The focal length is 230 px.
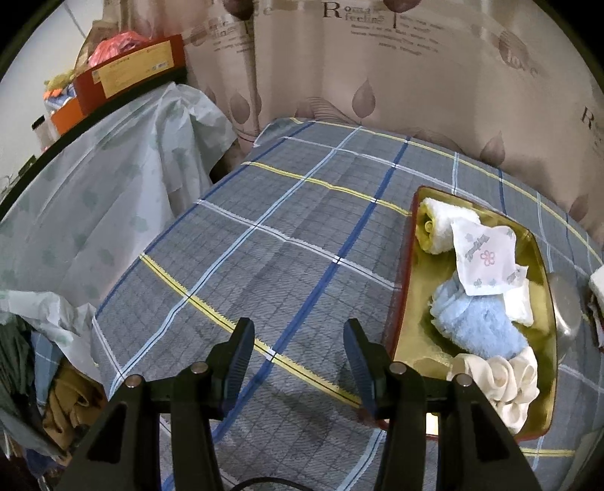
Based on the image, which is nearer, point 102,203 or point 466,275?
point 466,275

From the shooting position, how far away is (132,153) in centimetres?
47.1

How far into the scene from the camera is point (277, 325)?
188 millimetres

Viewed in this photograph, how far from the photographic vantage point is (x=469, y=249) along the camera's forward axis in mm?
160

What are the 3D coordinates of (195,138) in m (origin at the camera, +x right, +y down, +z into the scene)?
(-0.333, -0.395, 0.627)

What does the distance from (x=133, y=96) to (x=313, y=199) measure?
23.89 inches

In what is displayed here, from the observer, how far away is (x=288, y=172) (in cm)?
32.9

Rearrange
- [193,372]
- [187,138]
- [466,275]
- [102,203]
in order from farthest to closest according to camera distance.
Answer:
1. [187,138]
2. [102,203]
3. [466,275]
4. [193,372]

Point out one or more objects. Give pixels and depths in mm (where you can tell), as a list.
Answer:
- patterned curtain [415, 83]: 297 mm
- cloth-covered table [94, 189]
- white printed cloth [485, 257]: 146 mm
- cream cloth [502, 382]
- light blue towel [478, 329]: 138 mm
- gold-lined red tray [410, 261]: 165 mm

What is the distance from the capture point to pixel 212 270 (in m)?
0.23

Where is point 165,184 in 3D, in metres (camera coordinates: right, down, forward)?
(-0.396, -0.227, 0.587)

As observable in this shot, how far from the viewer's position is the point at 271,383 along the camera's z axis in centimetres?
15.8

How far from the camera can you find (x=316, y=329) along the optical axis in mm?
184

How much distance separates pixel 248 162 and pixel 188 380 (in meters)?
0.36

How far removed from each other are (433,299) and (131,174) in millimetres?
722

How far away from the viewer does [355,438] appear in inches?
5.01

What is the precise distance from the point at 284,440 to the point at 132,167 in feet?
2.29

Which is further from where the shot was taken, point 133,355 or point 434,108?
point 434,108
